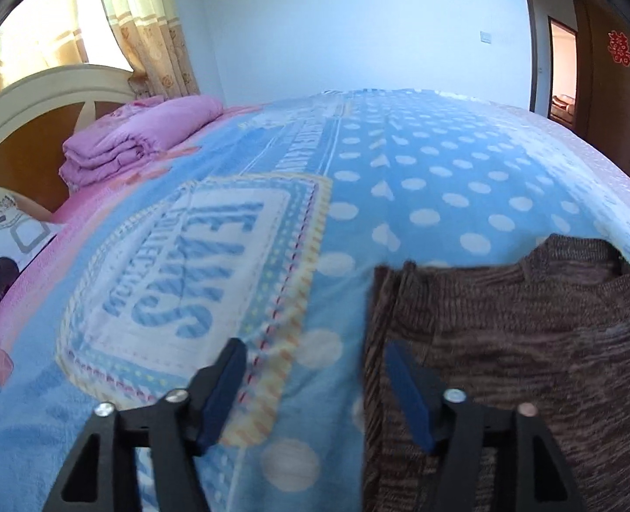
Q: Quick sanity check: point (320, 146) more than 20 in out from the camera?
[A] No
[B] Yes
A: [A]
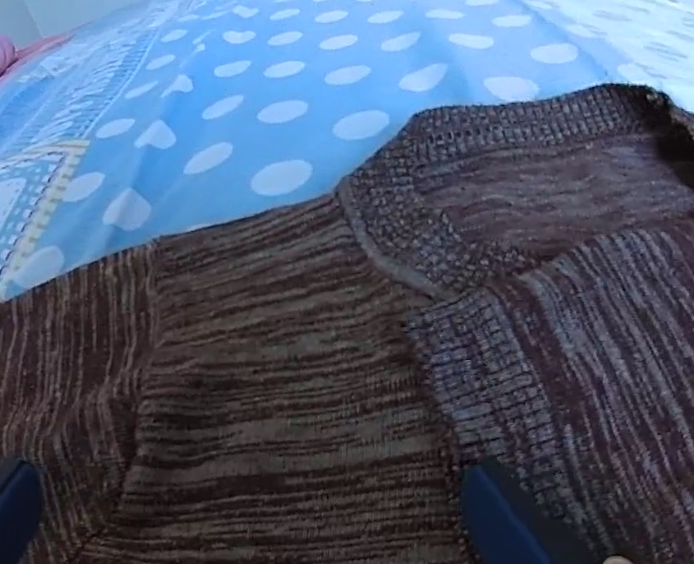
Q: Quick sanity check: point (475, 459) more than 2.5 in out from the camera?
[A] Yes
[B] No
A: [A]
